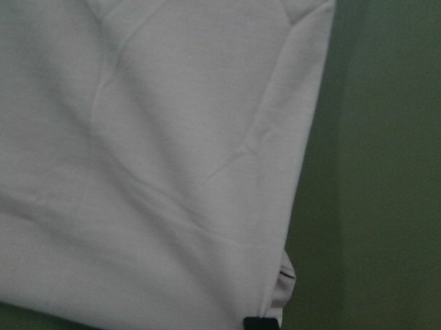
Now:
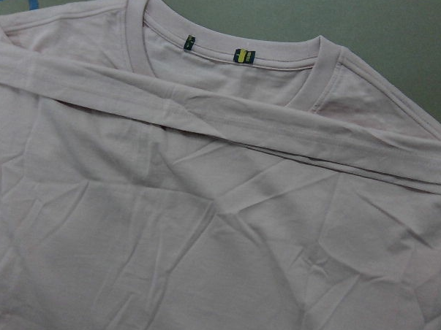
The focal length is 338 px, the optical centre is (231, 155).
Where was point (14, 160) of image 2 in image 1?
out of view
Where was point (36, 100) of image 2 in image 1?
out of view
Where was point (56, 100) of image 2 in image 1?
out of view
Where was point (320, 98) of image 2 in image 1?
out of view
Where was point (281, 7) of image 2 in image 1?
out of view
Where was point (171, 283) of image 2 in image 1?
out of view
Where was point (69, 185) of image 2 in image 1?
out of view
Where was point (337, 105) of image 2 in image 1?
out of view
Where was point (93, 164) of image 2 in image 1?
out of view
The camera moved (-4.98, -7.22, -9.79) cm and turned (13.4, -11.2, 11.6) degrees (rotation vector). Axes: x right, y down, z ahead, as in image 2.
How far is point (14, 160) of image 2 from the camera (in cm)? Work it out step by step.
In image 1: out of view, so can't triangulate
Depth by eye ≈ 31.3 cm
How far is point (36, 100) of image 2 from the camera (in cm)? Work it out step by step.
In image 1: out of view, so can't triangulate
Depth by eye ≈ 31.3 cm
